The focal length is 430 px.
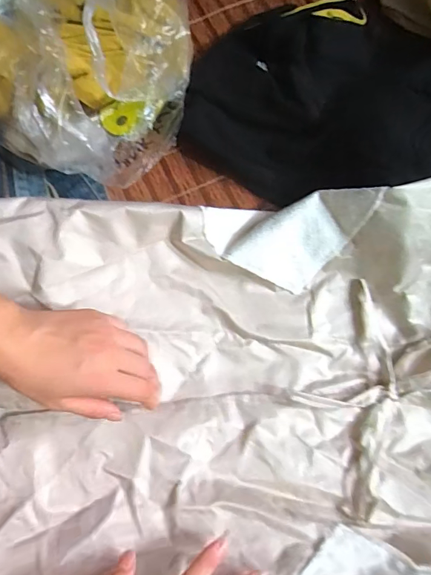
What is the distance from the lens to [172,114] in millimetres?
495

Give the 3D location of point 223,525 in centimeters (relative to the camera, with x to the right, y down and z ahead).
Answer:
(0.6, 21.5, 43.2)

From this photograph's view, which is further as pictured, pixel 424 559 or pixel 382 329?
pixel 382 329

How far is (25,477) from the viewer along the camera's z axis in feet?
1.504

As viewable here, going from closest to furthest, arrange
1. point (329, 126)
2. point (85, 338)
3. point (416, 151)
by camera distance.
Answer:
point (85, 338)
point (416, 151)
point (329, 126)

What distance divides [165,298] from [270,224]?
0.146m

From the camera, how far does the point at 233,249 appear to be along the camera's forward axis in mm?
486

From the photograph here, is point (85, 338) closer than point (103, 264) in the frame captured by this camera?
Yes

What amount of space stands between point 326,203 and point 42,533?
44.2cm

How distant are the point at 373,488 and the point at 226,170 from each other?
0.375m

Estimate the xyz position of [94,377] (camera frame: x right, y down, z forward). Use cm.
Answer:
(-10.5, 7.4, 37.9)

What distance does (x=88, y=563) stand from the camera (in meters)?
0.424

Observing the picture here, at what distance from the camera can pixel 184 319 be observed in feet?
1.630

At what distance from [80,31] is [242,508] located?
555 millimetres

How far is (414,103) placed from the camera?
46.7 cm

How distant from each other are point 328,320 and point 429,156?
0.680ft

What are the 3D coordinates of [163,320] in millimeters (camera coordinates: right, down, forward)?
(-60, 34, 491)

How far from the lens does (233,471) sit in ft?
1.509

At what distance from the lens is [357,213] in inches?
18.19

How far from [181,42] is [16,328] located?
370mm

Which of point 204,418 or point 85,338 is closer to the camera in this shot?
point 85,338

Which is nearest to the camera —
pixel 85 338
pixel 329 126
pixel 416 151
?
pixel 85 338

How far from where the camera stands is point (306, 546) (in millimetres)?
417
